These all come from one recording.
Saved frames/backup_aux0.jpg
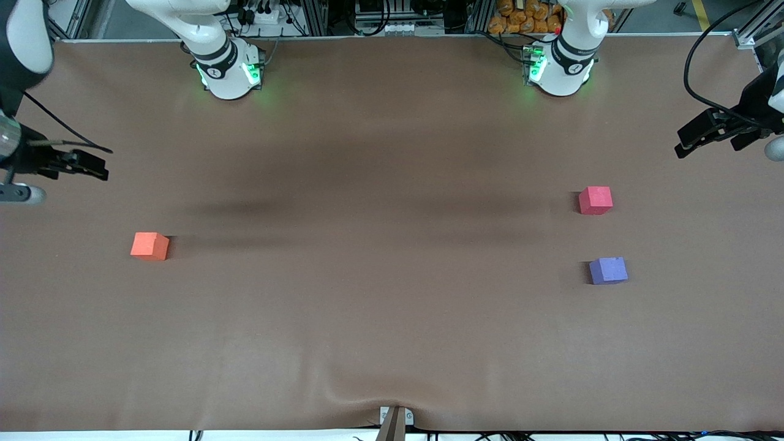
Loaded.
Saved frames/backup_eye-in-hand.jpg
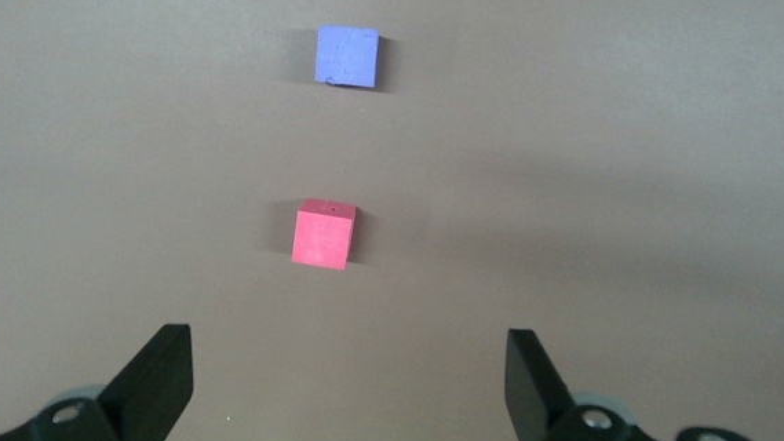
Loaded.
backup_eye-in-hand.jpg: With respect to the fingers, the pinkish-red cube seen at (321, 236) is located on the left.
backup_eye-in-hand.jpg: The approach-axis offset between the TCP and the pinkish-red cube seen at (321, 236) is 41.2 cm.
